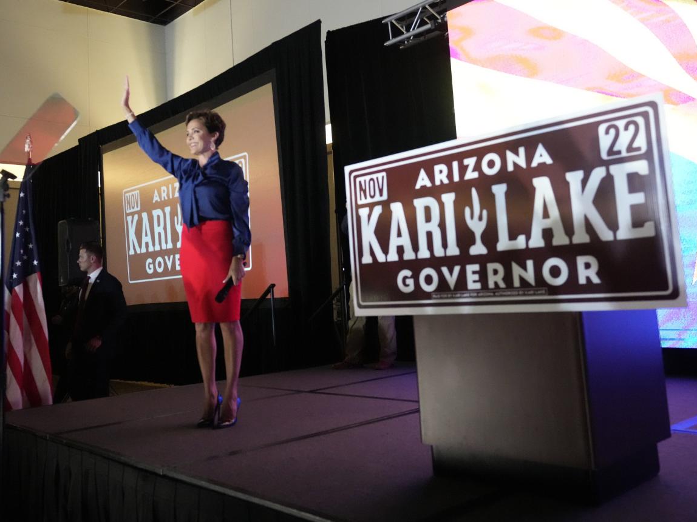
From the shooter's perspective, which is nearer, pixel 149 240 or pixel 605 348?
pixel 605 348

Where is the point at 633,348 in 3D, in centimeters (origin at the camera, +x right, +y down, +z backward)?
(63, 19, -137)

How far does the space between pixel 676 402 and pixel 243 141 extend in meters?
4.35

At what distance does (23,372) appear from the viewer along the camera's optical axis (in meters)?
3.15

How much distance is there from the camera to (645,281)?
104 cm

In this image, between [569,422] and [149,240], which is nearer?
[569,422]

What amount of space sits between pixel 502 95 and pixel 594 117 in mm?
3189

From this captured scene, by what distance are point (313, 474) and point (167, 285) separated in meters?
5.40

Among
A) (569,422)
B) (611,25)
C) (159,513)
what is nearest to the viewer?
(569,422)

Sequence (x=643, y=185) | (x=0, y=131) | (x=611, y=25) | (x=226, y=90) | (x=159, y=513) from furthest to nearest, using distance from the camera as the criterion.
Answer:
(x=0, y=131) > (x=226, y=90) > (x=611, y=25) > (x=159, y=513) > (x=643, y=185)

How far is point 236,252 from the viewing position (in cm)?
238

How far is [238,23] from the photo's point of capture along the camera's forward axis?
7.58 m

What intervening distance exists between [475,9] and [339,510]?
12.6ft

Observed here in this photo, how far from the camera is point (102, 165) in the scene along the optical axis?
7.85 meters

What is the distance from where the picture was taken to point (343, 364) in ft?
14.9

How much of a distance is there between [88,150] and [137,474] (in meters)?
7.15

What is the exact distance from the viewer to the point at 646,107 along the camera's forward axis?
105 cm

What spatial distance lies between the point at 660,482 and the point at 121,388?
620cm

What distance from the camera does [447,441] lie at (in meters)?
1.47

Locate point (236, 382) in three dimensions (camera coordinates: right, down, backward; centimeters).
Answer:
(-46, 50, -250)

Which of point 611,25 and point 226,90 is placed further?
point 226,90

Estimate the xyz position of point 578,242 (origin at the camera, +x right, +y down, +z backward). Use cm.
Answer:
(42, -3, -112)

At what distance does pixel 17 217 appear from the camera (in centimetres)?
302
